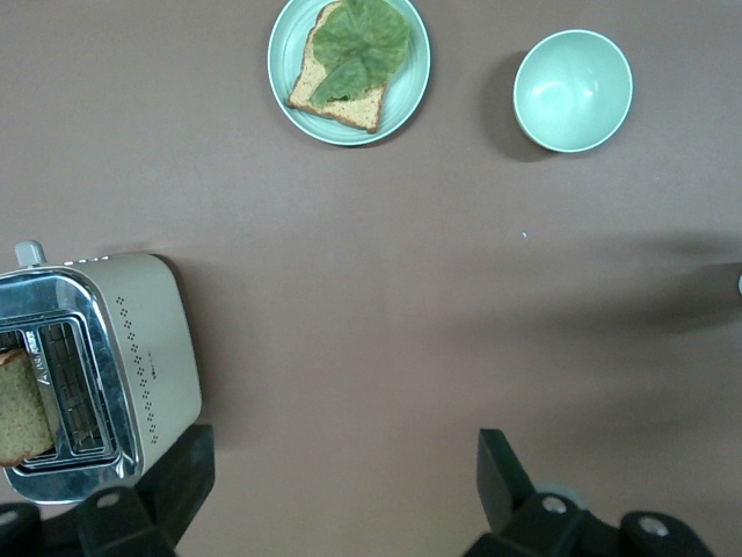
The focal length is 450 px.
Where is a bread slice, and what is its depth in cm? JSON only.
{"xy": [23, 411], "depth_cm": 45.2}
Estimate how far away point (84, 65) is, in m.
0.580
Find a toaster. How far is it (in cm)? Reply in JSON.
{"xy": [110, 371], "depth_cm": 44.8}
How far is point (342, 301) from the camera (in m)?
0.613
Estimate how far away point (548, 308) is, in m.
0.603
